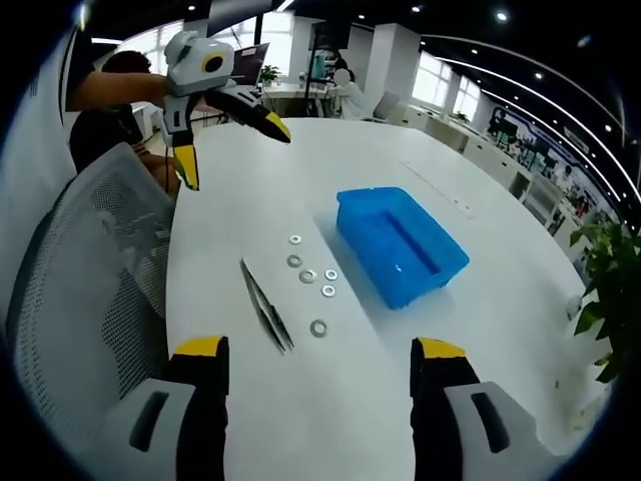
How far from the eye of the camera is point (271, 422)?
0.429ft

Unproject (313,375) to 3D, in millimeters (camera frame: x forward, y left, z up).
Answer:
(168, 8, -119)

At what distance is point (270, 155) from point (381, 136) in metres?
0.49

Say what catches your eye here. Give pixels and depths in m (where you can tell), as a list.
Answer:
- mesh office chair (91, 291)
- empty blue container (400, 244): 0.304 m

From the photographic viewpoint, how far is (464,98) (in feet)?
12.21

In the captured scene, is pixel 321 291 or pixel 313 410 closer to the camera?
pixel 313 410

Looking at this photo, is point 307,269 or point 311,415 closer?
point 311,415

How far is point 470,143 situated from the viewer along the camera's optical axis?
1.93 metres

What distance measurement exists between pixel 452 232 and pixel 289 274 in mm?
312

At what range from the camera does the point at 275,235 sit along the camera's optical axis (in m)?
0.28

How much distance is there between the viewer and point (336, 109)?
2096mm

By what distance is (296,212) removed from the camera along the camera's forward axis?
1.071ft

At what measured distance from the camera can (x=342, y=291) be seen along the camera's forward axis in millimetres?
238

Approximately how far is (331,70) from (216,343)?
218.2 centimetres

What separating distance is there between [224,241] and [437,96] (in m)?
5.92

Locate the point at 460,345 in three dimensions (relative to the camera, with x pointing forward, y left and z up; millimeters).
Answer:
(198, -169, -122)

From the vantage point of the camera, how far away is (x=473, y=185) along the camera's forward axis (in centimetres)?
57.2

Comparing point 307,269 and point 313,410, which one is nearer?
point 313,410
